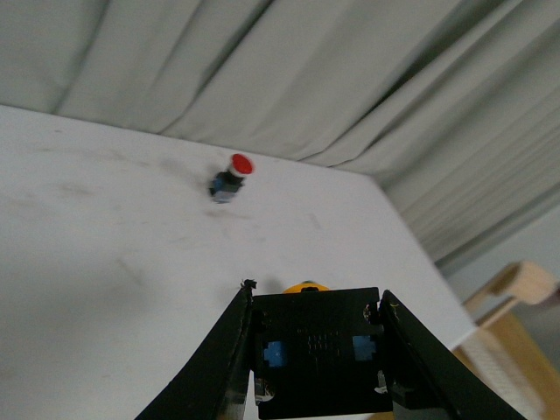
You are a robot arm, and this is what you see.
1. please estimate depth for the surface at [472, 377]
about 6.7 cm
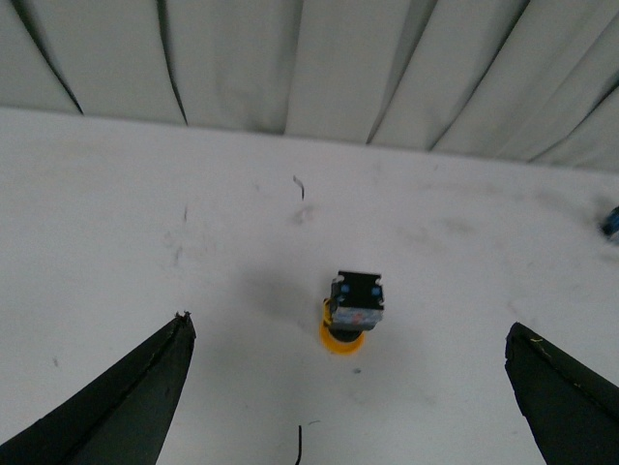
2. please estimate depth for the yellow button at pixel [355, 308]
about 26.2 cm
